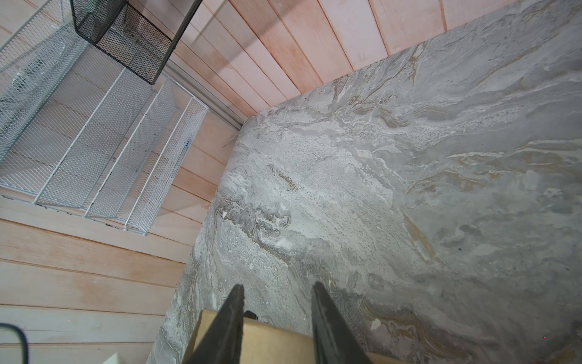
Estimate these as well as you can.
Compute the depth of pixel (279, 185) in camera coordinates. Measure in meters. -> 0.409
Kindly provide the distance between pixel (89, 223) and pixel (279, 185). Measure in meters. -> 0.460
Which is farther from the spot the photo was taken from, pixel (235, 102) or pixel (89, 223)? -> pixel (235, 102)
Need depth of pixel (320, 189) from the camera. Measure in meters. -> 0.330
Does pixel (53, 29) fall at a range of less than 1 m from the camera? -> Yes
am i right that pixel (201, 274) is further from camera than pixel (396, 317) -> Yes
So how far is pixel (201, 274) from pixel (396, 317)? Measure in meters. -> 0.405
